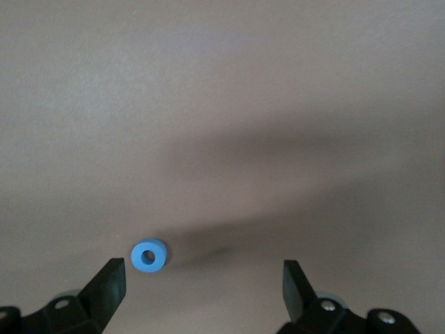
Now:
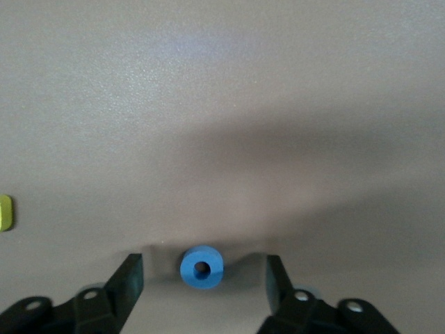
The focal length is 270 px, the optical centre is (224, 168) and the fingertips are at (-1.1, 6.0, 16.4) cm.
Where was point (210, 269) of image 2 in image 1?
[155, 256]
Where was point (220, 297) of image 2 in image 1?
[165, 278]
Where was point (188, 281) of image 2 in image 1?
[137, 265]
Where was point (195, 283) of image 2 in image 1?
[142, 267]
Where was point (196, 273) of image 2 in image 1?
[144, 259]
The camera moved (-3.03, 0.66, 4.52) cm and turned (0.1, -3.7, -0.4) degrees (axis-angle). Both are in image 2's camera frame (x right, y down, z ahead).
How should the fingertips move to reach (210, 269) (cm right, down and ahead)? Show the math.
Match in image 1: (155, 256)
Lens distortion: small
Without the rotation = (155, 256) rotated by (-0.1, 3.7, 0.4) degrees = (173, 255)
Parallax in x = 173 - 210 = -37 px
Pixels from centre = 173 - 224 = -51 px
Depth = (focal length * move right - pixels from centre * move ahead) / parallax = (270 * (-3.03) - (-51) * 4.52) / (-37) = (-818.1 - (-230.52)) / (-37) = -587.58 / (-37) = 15.9 cm
Right of the camera = (x - centre x) * depth / focal length = (210 - 224) * 15.9 / 270 = -0.8 cm
Down from the camera = (y - centre y) * depth / focal length = (269 - 168) * 15.9 / 270 = 5.9 cm
From the fingertips = (right, down, depth) - fingertips = (-0.8, 5.9, 15.9) - (-1.1, 6.0, 16.4) = (0.3, -0.1, -0.5) cm
Between the fingers? yes
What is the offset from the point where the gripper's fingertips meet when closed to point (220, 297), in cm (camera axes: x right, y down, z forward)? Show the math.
Match in image 1: (165, 278)
Lens distortion: small
Without the rotation = (165, 278) rotated by (-0.1, 3.7, 0.4) degrees = (182, 277)
Parallax in x = 182 - 220 = -38 px
Pixels from centre = 182 - 224 = -42 px
Depth = (focal length * move right - pixels from centre * move ahead) / parallax = (270 * (-3.03) - (-42) * 4.52) / (-38) = (-818.1 - (-189.84)) / (-38) = -628.26 / (-38) = 16.5 cm
Right of the camera = (x - centre x) * depth / focal length = (220 - 224) * 16.5 / 270 = -0.2 cm
Down from the camera = (y - centre y) * depth / focal length = (297 - 168) * 16.5 / 270 = 7.9 cm
From the fingertips = (right, down, depth) - fingertips = (-0.2, 7.9, 16.5) - (-1.1, 6.0, 16.4) = (0.9, 1.9, 0.1) cm
Between the fingers? no
